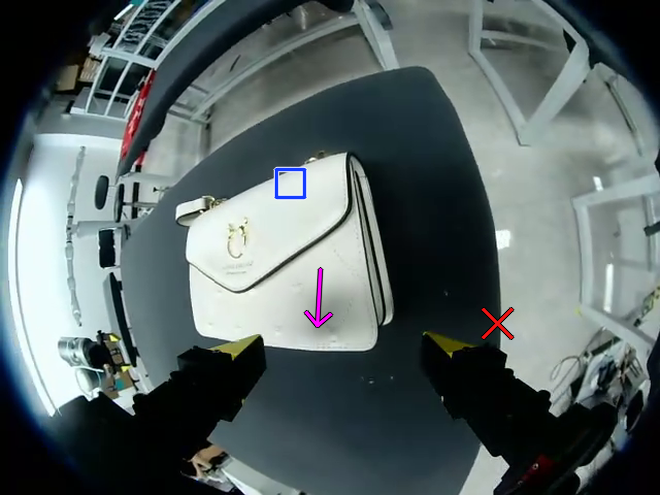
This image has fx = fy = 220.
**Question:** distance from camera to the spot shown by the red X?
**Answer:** Approx. 0.142m.

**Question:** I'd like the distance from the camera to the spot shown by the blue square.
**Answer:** Approx. 0.139m.

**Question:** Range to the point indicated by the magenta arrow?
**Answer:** Approx. 0.134m.

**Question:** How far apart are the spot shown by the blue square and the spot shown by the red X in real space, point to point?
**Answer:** Approx. 0.196m.

